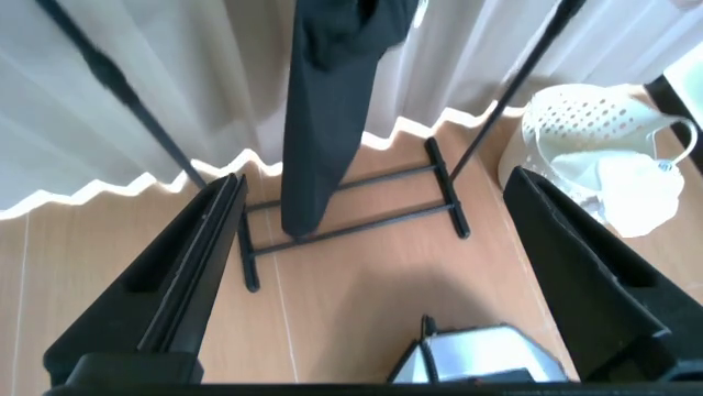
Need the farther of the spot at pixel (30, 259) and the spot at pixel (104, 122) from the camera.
the spot at pixel (30, 259)

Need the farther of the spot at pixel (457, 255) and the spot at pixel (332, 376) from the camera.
the spot at pixel (457, 255)

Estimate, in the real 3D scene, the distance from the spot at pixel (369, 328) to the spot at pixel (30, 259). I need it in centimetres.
124.1 centimeters

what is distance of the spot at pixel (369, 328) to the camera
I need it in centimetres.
118.2 centimeters

